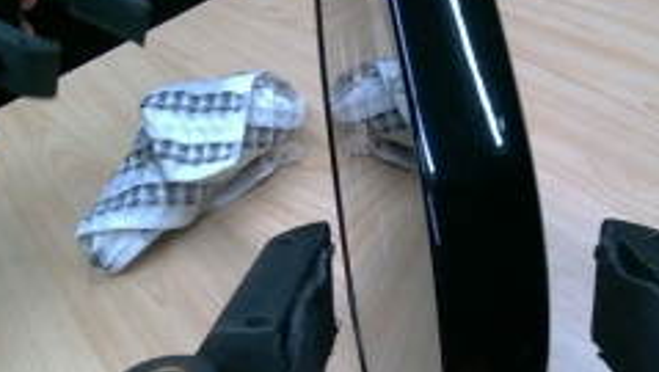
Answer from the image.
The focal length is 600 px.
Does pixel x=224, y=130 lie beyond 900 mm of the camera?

No.

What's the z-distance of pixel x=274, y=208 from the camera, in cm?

37.7 cm.

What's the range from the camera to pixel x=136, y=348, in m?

0.326 m.

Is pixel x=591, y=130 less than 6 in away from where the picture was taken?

No.

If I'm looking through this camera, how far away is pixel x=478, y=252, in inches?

2.5 in.

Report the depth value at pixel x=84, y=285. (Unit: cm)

37.3 cm.

